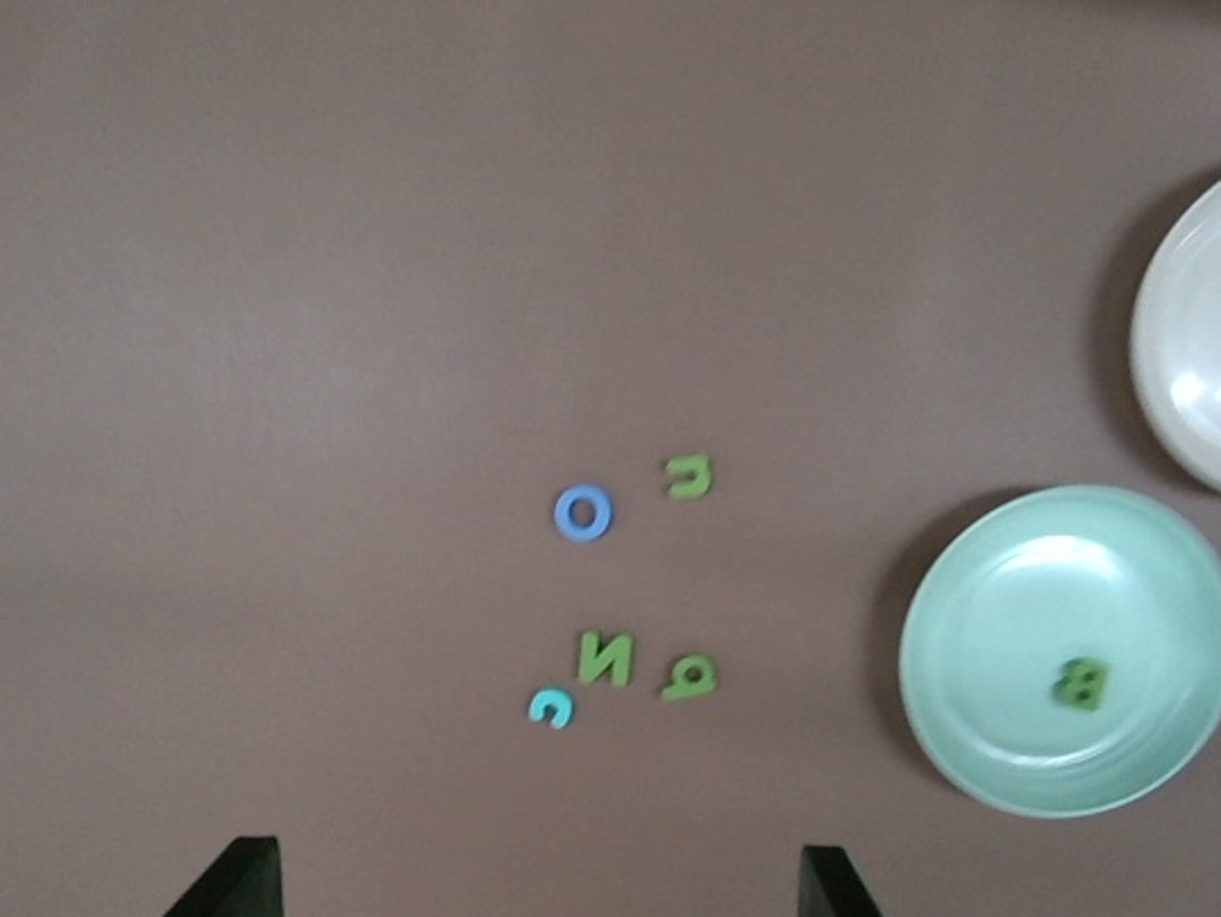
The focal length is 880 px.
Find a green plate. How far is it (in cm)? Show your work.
Pixel: (1072, 634)
Endpoints: (948, 775), (1193, 530)
Apparent span = sqrt((1193 - 948)^2 + (775 - 530)^2) = 346 px
Actual span: about 20.3 cm
Distance from the camera = focal length * actual span / apparent span = 880 * 20.3 / 346 = 51.6 cm
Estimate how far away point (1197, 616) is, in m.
0.522
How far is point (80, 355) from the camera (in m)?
0.524
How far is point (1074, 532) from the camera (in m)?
0.522
